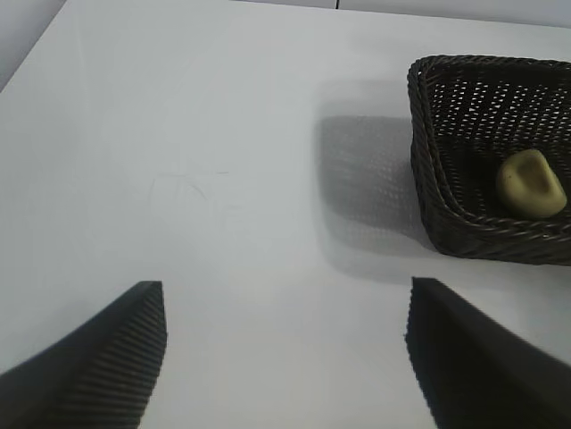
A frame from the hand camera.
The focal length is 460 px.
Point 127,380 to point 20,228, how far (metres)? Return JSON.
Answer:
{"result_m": 0.366}
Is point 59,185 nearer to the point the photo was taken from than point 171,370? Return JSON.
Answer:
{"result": false}
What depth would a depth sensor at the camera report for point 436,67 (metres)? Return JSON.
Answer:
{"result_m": 0.427}
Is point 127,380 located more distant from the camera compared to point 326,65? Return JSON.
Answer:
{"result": false}
